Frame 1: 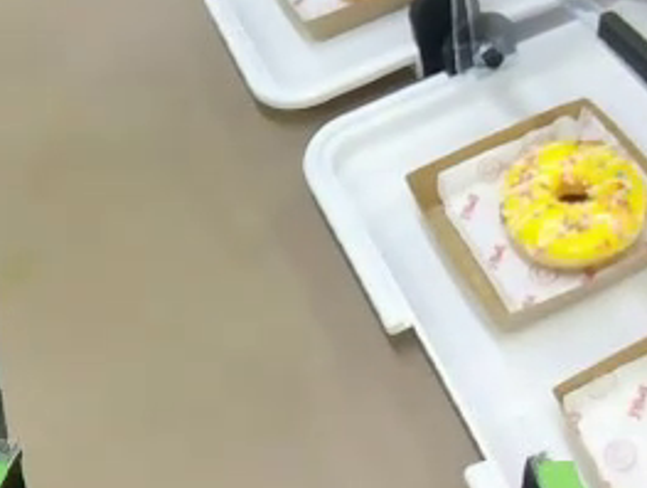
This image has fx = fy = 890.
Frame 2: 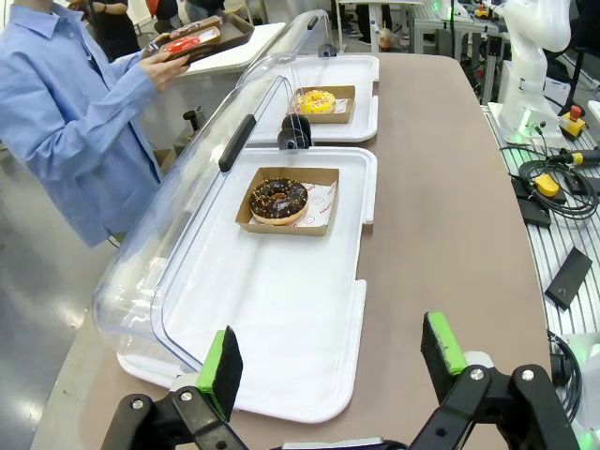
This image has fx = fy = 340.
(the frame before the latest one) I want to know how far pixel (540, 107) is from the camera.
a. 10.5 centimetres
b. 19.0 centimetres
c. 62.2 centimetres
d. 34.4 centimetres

c.

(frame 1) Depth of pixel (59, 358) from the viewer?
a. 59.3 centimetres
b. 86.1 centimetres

a.

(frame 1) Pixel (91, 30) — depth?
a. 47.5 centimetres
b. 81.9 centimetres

b.

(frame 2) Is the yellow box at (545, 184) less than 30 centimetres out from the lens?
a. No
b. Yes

a.

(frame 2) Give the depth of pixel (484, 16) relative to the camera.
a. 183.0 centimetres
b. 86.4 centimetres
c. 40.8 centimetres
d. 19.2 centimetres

a.

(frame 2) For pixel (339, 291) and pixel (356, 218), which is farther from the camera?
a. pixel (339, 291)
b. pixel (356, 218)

b.

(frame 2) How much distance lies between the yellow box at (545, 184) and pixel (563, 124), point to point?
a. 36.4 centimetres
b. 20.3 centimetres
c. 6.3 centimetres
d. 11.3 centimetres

a.

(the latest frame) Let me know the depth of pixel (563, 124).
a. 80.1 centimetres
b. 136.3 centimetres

a.

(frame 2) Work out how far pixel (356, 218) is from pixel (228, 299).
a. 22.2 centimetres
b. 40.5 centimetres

a.

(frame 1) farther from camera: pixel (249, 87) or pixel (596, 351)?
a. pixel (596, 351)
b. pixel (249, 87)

b.

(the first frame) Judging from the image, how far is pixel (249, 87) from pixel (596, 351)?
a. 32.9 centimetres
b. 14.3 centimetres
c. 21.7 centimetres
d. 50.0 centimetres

a.

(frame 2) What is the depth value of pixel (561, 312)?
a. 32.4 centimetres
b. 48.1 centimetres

b.

